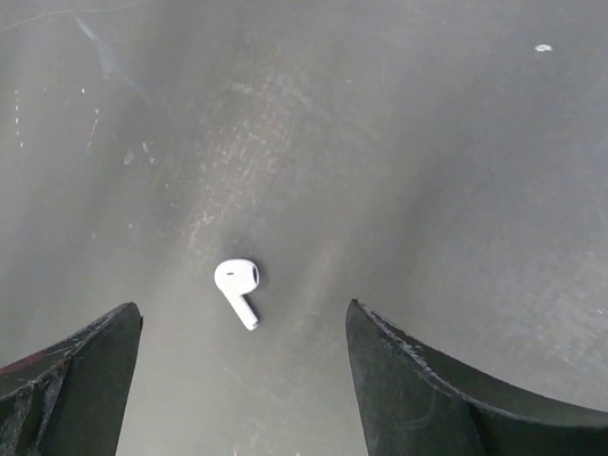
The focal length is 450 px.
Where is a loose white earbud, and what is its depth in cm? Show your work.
Position in the image: (238, 285)
Edges: (229, 302), (260, 280)
Apparent span = sqrt((260 - 229)^2 + (302 - 280)^2) = 38 px
True span ≈ 1.7 cm
Depth = focal length * true span / apparent span = 450 * 1.7 / 38 = 20.1 cm
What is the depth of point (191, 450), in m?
0.225
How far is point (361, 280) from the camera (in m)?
0.178
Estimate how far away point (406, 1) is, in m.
0.154
